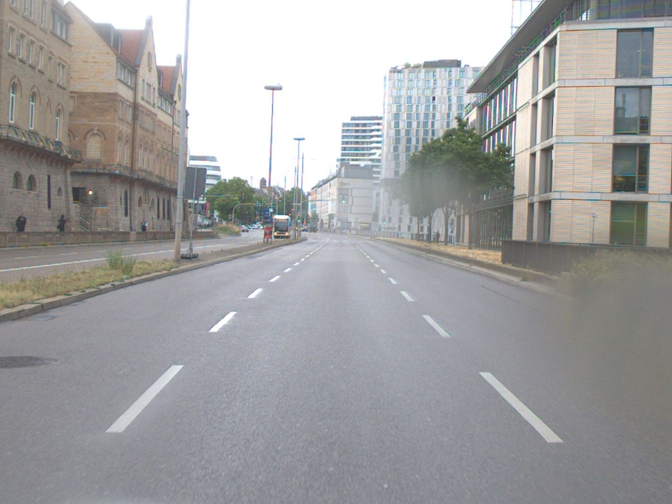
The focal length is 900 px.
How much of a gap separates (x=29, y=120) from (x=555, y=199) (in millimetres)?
35412

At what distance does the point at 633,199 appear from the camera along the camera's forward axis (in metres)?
59.8

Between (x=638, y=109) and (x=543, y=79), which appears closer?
(x=638, y=109)

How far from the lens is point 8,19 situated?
54.1 metres

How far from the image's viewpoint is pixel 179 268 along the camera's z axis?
94.9 ft

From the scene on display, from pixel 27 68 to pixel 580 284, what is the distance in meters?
47.3

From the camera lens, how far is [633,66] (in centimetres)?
6097

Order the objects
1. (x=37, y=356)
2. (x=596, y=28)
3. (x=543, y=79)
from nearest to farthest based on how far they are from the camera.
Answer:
(x=37, y=356) < (x=596, y=28) < (x=543, y=79)

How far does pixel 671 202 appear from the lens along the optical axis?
193ft

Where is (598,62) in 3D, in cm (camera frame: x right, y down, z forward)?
(1768, -1222, 6036)

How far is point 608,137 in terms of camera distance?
197 ft

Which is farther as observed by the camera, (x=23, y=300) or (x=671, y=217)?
(x=671, y=217)

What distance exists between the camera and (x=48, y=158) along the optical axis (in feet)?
204

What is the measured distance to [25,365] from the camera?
31.1 ft

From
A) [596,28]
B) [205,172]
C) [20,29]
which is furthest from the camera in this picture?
[596,28]

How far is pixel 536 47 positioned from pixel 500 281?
153 ft

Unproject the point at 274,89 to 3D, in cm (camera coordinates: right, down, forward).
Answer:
(-492, -1252, 7221)

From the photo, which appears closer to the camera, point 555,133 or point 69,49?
point 555,133

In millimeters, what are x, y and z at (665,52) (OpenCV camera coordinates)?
(21667, -12521, 58811)

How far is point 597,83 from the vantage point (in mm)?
60368

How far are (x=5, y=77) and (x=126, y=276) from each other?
118 ft

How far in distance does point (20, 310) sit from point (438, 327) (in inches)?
258

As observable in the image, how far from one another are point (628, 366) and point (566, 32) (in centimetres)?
5483
